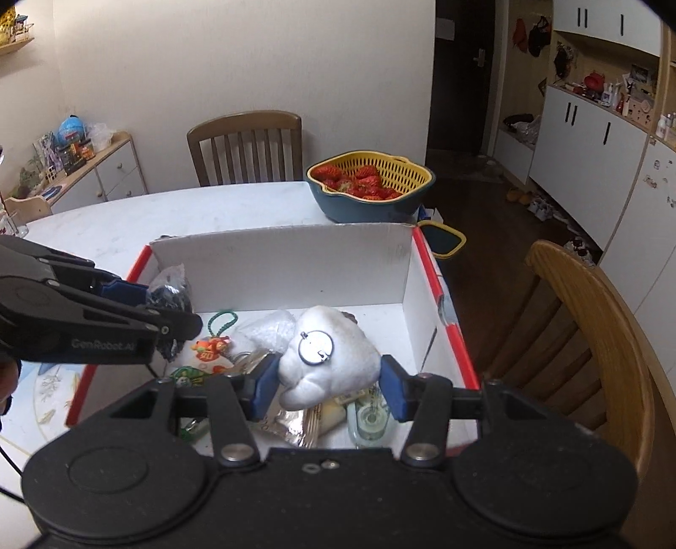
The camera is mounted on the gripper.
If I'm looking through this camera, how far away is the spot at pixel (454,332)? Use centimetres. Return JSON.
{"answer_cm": 20.3}

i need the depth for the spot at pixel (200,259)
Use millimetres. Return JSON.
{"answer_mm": 309}

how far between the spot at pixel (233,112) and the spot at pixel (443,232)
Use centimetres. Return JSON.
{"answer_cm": 100.7}

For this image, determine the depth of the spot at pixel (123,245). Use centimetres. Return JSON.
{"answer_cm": 48.3}

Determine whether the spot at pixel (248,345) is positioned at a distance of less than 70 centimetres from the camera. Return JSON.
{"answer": true}

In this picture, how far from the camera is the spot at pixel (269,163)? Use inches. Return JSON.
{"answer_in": 46.2}

